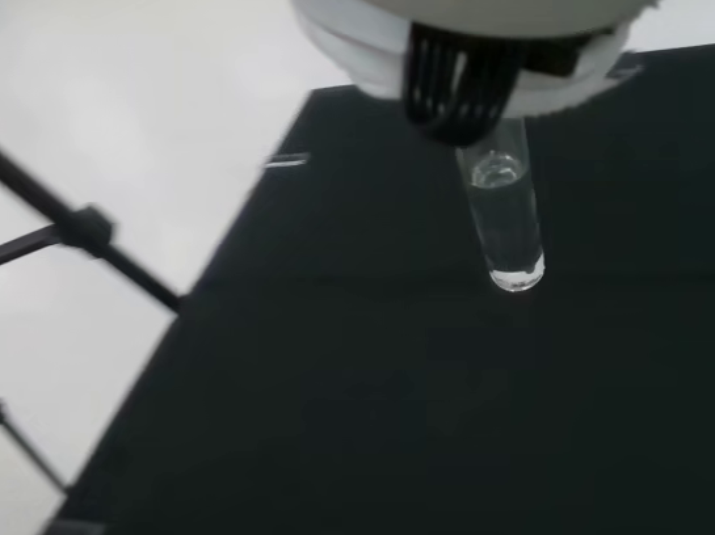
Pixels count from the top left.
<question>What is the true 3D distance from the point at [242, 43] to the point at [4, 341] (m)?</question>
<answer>0.74</answer>
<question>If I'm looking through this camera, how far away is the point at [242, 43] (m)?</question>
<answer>1.64</answer>
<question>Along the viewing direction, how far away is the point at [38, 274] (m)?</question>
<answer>1.60</answer>
